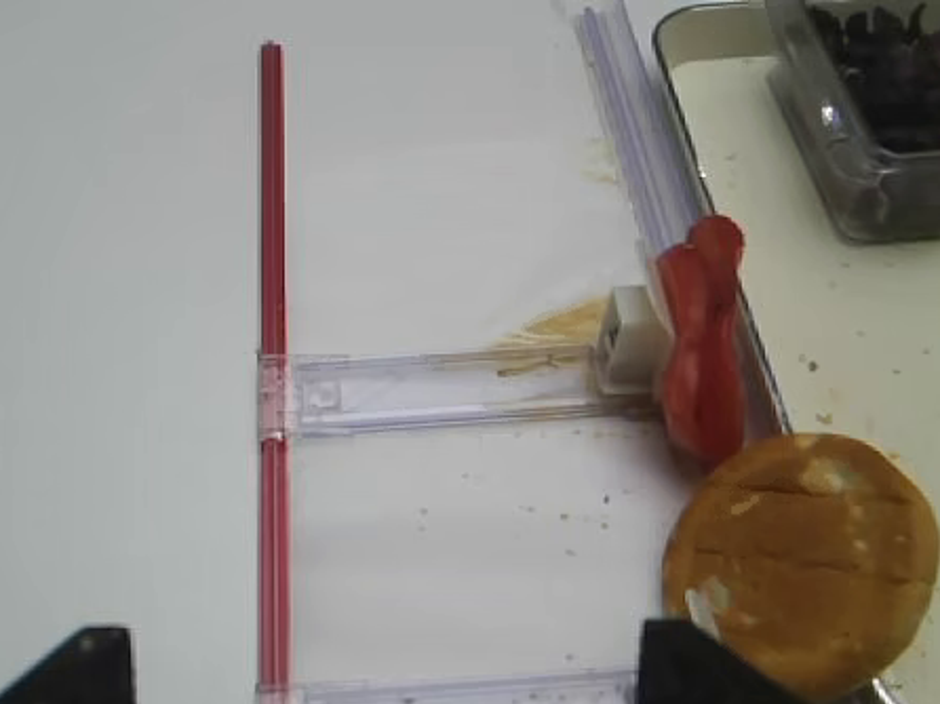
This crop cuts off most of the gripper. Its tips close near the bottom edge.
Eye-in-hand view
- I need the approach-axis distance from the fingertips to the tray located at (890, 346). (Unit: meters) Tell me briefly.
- Something like 0.293m.
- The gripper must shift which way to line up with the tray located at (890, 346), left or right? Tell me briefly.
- Right, that's it.
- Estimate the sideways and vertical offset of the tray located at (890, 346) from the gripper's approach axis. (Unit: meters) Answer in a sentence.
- Move the gripper 0.203m to the right and 0.039m down.
